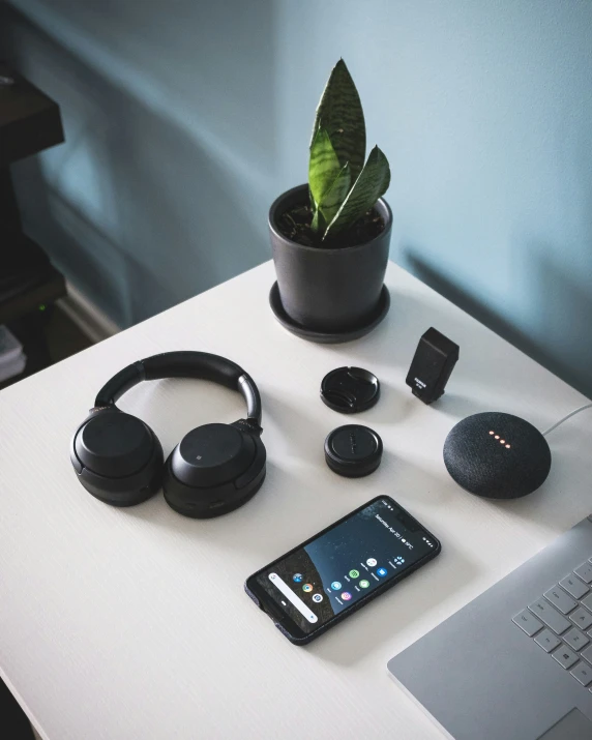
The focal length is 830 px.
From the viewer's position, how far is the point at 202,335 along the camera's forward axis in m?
0.88

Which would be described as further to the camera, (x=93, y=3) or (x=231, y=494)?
(x=93, y=3)

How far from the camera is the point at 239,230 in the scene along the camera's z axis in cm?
128

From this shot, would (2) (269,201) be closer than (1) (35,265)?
Yes

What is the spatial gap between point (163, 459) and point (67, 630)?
0.16 metres

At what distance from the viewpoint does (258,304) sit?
93 centimetres

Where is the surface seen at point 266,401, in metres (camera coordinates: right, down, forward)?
(-0.03, 0.03, 0.82)

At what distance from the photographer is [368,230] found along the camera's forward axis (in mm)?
855

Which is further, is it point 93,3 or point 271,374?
point 93,3

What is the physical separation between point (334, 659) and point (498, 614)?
0.13 metres

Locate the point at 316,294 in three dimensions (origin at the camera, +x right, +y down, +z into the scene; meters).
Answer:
(0.02, -0.08, 0.84)

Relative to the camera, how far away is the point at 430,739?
0.59 meters

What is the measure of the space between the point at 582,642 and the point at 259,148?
2.57 ft

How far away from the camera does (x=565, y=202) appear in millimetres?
796

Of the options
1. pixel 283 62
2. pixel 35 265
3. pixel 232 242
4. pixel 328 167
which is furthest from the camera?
pixel 35 265

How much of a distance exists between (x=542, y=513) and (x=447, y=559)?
0.10 meters

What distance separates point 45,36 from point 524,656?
1.35 meters

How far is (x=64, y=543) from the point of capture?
2.29 ft

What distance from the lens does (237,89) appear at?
1.13 m

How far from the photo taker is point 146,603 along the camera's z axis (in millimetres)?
658

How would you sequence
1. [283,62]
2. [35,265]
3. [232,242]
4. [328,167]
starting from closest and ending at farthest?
[328,167] → [283,62] → [232,242] → [35,265]

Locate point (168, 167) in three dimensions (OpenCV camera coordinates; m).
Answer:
(-0.21, -0.33, 1.36)

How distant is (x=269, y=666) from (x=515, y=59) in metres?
0.58
